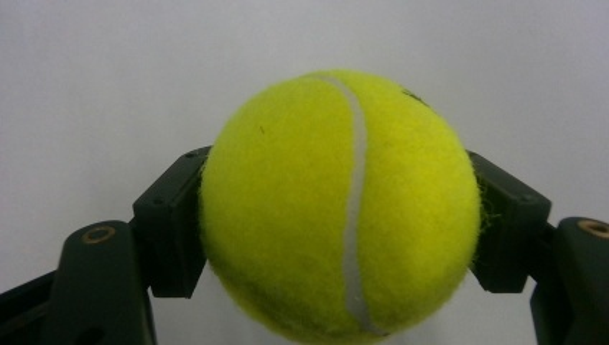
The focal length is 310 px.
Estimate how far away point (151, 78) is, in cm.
16.1
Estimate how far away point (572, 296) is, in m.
0.06
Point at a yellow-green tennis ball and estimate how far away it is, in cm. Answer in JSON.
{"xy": [341, 199], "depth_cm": 5.9}
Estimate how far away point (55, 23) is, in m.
0.17
